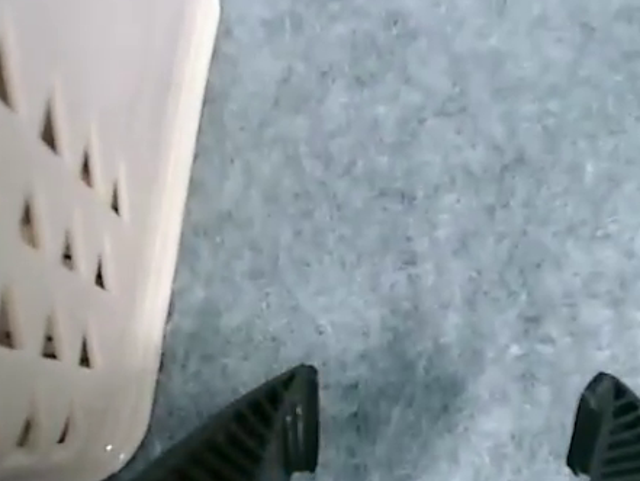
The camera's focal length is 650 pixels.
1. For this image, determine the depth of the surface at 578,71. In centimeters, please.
17.2
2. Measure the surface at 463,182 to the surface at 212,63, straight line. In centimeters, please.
7.3
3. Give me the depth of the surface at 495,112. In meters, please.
0.169
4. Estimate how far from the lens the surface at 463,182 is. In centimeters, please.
16.4
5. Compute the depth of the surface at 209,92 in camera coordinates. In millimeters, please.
174
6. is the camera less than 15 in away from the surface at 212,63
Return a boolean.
True
